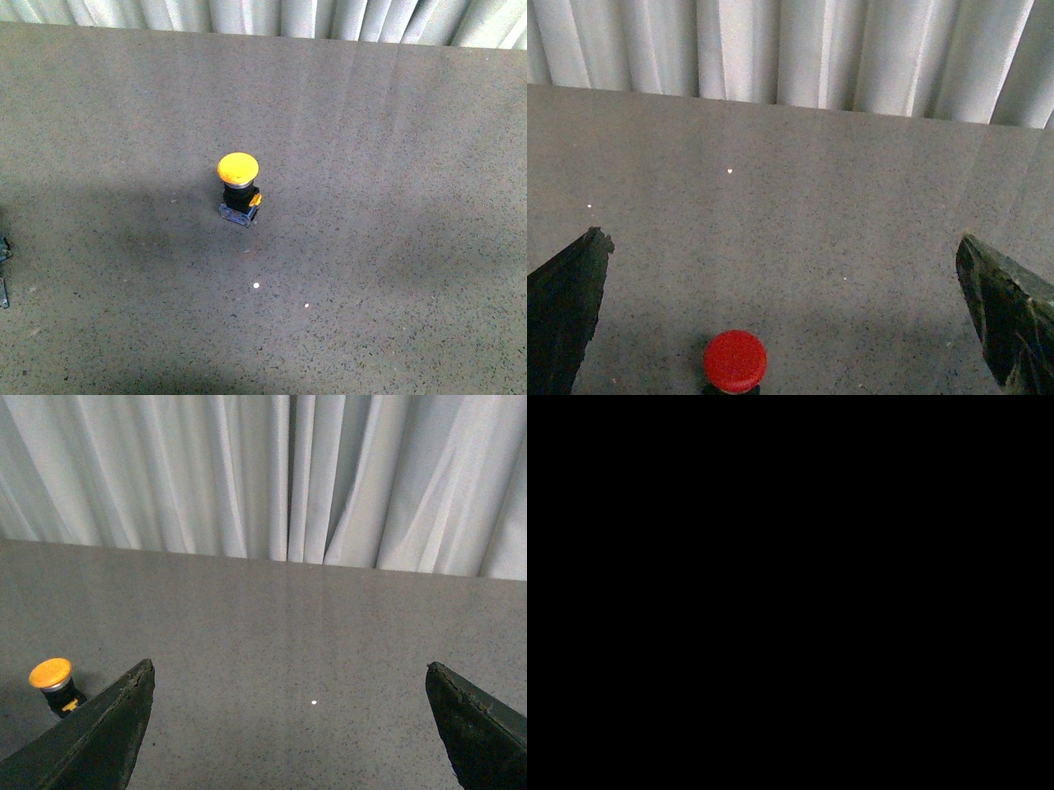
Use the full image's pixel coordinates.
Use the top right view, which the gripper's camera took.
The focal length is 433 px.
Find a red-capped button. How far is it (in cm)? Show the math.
Location: (737, 362)
Endpoints: (703, 367), (766, 367)
Size in the image = 766 − 703 = 63 px
True size ≈ 3.7 cm
Distance = focal length × true size ÷ size in the image = 433 × 3.7 ÷ 63 = 25.4 cm
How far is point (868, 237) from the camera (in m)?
0.446
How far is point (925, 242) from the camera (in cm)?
43.9
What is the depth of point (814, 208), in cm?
48.8
